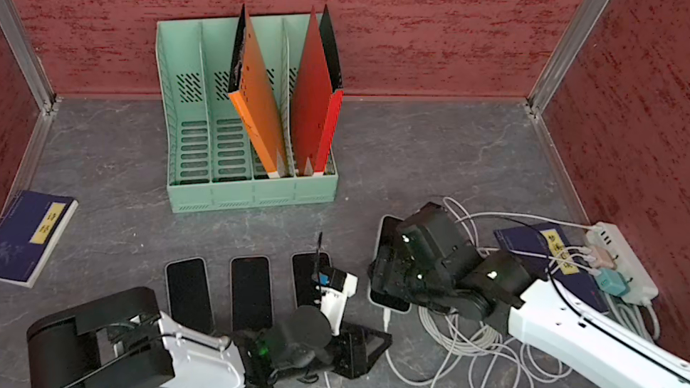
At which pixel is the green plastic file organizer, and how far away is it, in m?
(214, 162), 1.112 m
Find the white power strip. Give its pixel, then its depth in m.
(642, 289), 0.903 m
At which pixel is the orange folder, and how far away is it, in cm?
(253, 97), 85.8 cm
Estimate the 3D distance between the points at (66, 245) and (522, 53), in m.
1.061
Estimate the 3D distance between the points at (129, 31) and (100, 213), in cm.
39.4
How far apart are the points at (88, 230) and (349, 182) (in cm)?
53.6
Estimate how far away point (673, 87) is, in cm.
86.6
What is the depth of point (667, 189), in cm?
87.5
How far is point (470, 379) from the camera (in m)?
0.833
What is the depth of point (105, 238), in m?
0.997
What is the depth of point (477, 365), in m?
0.848
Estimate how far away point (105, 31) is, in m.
1.119
